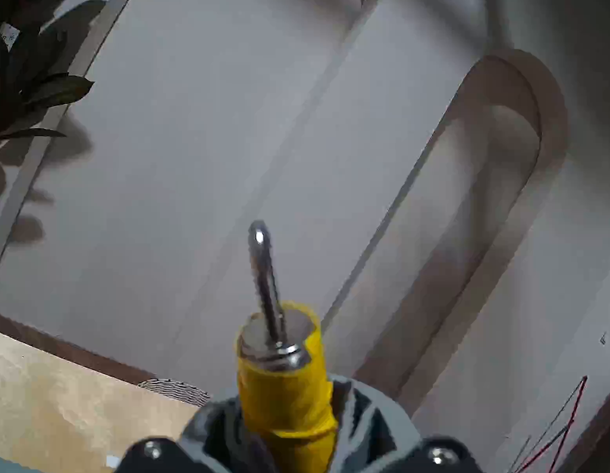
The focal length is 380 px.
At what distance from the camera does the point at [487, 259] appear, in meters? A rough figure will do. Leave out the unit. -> 2.07
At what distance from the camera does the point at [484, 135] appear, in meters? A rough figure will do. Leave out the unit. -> 1.94
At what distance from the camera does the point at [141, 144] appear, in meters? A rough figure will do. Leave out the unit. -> 1.48
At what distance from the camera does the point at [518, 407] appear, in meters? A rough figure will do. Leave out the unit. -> 2.20
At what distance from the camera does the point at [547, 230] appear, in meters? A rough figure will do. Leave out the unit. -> 1.95
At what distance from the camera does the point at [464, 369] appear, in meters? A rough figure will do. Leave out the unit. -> 1.98
